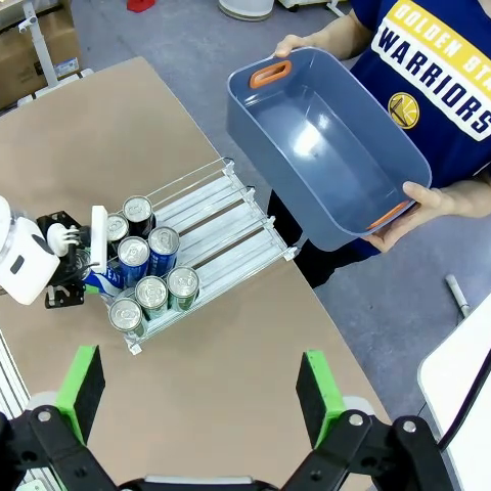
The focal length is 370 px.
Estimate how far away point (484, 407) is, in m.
0.672
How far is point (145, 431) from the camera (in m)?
0.628
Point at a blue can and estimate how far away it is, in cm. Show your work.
Location: (165, 239)
Opposite edges: (150, 251), (176, 251)
Apparent size = 176 - 150 = 26 px
Real size ~ 4.1 cm
Depth = focal length * real size / apparent size = 370 * 4.1 / 26 = 58.3 cm
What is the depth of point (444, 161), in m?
0.511
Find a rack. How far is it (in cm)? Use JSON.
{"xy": [230, 240], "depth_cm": 74.9}
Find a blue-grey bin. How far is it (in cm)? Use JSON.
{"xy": [332, 153], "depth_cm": 56.0}
